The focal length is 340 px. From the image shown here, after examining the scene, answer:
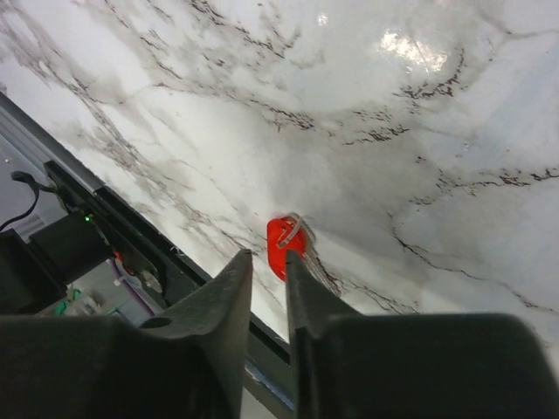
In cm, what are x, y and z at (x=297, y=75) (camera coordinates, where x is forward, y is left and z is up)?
(12.2, -0.6, 4.8)

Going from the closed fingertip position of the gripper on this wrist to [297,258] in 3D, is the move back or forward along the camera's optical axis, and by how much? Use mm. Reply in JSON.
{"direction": "back", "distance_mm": 21}

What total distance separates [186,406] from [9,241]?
0.347 m

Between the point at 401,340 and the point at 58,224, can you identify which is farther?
the point at 58,224

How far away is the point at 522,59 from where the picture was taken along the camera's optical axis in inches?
3.16

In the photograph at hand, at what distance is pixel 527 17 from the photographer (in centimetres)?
7.6

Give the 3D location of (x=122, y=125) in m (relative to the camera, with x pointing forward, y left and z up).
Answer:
(0.228, 0.107, 0.058)

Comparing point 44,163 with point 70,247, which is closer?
point 70,247

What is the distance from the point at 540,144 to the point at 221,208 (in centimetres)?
15.7

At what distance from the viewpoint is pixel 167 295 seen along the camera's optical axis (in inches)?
14.52

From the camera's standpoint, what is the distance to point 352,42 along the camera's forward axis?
10.3 cm

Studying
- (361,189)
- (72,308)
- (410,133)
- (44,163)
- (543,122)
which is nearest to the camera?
(543,122)

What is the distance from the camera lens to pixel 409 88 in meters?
0.100

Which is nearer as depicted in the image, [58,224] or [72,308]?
[58,224]

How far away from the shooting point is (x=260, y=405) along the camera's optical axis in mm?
375

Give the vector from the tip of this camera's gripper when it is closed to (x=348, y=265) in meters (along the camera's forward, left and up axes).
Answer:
(0.011, -0.037, -0.006)

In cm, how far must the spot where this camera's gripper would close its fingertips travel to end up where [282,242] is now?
2.2

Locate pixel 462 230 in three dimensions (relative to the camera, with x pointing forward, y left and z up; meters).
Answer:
(0.114, -0.060, -0.006)

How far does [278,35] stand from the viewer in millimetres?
118

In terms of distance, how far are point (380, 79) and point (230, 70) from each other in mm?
66

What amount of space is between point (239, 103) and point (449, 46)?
0.086 m

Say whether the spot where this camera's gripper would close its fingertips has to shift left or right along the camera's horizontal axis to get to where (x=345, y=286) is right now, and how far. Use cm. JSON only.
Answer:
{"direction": "right", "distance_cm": 3.8}

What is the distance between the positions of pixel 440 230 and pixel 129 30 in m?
0.170

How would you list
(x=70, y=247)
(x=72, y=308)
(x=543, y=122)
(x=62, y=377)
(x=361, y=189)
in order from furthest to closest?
(x=72, y=308)
(x=70, y=247)
(x=361, y=189)
(x=543, y=122)
(x=62, y=377)

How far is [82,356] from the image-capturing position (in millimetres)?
32

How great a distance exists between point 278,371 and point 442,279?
20.7 centimetres

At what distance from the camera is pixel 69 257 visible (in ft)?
1.103
